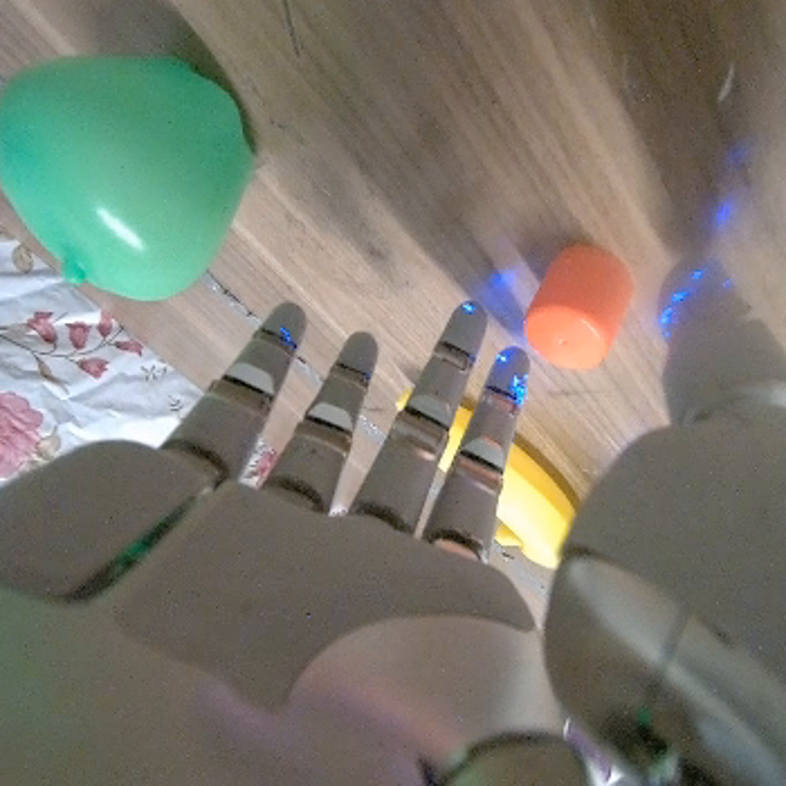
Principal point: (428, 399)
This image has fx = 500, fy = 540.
Query: Give me the signed offset of the green ball from the camera along each of the axes x right, y down, z forward, in mm.
Result: (-89, -62, 148)
